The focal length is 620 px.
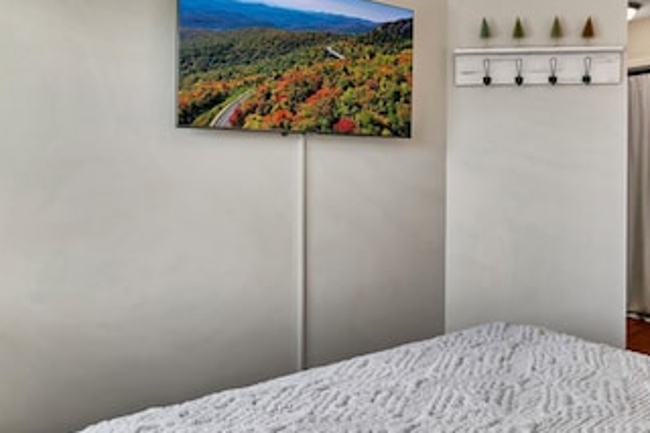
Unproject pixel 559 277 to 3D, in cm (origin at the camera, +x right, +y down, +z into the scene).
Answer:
(111, 29, 281)

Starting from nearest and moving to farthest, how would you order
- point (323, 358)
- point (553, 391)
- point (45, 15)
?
point (553, 391), point (45, 15), point (323, 358)

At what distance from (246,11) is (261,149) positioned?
0.51 metres

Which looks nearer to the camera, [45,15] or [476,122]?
[45,15]

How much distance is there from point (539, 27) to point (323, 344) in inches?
68.3

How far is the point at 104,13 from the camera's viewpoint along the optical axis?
2093 millimetres

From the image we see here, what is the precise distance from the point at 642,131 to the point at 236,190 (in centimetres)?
357

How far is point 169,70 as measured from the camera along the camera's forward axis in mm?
2219

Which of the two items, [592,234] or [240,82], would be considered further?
[592,234]

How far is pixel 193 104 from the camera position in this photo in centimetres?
223

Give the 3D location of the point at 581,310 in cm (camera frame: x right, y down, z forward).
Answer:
(121, 44, 278)

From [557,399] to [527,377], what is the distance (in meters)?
0.17

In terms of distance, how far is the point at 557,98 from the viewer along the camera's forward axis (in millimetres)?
2740

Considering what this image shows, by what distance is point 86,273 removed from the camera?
2116mm

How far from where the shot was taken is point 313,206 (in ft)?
8.41

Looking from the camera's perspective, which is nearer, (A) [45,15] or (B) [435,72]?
(A) [45,15]

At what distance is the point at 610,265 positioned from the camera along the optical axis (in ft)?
8.92

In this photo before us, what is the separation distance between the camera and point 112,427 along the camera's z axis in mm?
1425

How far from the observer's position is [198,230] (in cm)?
231

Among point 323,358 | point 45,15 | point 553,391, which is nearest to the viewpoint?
point 553,391

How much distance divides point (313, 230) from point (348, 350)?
55 cm

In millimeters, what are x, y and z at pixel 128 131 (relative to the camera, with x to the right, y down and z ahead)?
(-622, -287, 2161)

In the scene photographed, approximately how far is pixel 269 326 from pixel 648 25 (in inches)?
150
